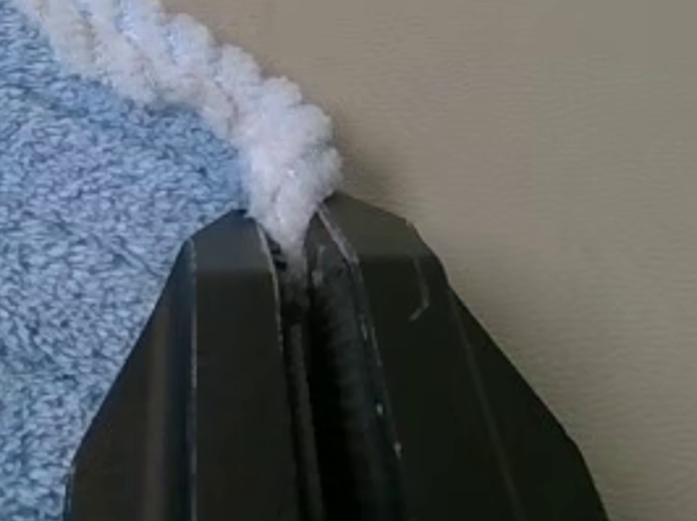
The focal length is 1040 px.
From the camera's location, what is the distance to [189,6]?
0.114m

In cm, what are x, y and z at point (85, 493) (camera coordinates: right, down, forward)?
(-1.6, 1.4, 6.4)

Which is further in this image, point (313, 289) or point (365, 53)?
point (365, 53)

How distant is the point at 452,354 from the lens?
0.230ft

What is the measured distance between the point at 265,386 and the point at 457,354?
0.042ft

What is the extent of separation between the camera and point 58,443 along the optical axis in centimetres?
8.6

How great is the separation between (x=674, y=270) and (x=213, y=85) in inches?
2.02

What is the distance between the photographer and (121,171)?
0.098 m

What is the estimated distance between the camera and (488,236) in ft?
0.363

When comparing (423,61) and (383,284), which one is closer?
(383,284)

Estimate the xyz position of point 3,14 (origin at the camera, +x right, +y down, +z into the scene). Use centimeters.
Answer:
(-3.6, -2.6, 10.2)

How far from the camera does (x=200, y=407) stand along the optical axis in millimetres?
65

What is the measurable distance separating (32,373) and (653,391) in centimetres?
6.0

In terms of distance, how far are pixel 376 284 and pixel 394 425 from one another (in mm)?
13

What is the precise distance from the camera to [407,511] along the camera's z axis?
0.199ft

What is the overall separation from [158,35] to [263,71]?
1.4 centimetres

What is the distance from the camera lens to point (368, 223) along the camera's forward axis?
84 millimetres

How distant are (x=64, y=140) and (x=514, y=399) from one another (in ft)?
0.171

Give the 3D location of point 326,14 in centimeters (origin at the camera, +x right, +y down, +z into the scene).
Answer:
(-0.3, -2.8, 11.8)

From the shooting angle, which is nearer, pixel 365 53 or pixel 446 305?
pixel 446 305

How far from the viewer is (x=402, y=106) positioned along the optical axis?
11.5 cm
